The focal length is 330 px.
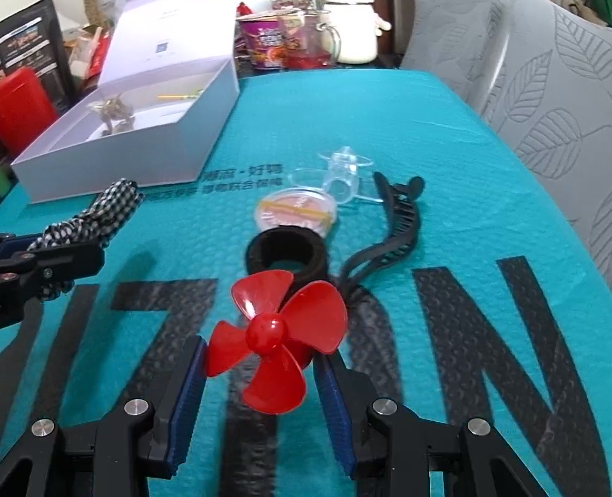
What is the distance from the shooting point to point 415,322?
16.1 centimetres

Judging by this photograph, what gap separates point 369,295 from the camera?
6.88 inches

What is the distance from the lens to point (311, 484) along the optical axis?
0.108 meters

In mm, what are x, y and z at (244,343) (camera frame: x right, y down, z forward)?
(-20, 32, 105)

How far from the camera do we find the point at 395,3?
2.795 metres

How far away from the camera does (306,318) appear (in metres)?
0.103

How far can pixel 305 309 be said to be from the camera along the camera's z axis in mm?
104

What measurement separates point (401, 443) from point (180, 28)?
0.536 metres

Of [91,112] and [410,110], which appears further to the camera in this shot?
[91,112]

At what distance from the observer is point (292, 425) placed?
5.00 inches

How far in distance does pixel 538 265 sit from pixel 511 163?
12.0 centimetres

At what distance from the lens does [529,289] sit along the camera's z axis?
6.49 inches

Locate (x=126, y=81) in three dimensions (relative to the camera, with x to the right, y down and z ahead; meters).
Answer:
(-0.256, -0.253, 0.380)

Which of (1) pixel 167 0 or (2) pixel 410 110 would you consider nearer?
(2) pixel 410 110

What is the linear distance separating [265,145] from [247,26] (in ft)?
1.117

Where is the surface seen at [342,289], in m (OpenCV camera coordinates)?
(0.019, 0.021, 0.166)

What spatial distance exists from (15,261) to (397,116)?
1.142 ft

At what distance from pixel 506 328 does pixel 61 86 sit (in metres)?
0.659

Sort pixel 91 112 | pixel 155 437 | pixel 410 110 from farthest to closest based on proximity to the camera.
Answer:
pixel 91 112 > pixel 410 110 > pixel 155 437

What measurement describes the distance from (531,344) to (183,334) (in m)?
0.192

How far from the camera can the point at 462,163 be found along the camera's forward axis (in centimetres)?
25.6

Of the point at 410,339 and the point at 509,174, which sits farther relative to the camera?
the point at 509,174

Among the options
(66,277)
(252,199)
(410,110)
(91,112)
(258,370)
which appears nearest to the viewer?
(258,370)
